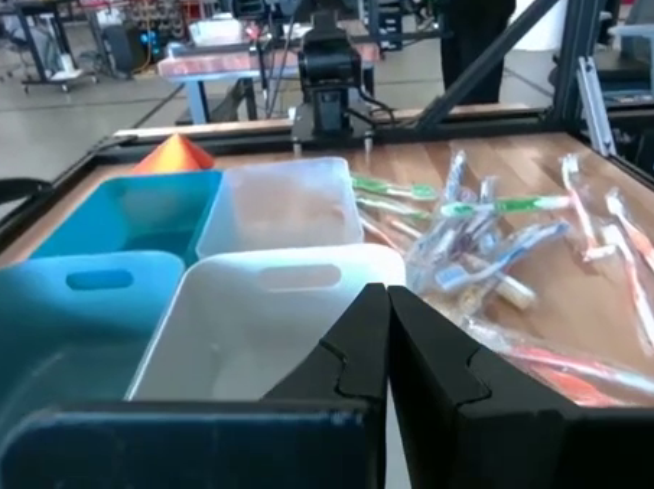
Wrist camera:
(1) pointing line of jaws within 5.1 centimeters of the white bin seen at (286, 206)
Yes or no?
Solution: no
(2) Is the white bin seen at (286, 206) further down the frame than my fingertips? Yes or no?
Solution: no
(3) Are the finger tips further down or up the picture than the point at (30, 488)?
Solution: up
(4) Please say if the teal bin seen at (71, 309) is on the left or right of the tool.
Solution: left
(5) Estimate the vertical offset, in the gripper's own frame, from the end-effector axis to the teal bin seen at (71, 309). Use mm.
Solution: down: 111
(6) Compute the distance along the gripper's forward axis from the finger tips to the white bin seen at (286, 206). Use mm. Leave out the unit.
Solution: 408
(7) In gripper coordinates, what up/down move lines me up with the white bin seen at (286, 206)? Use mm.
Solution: down: 96
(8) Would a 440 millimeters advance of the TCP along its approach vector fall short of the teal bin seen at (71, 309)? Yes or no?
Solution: no
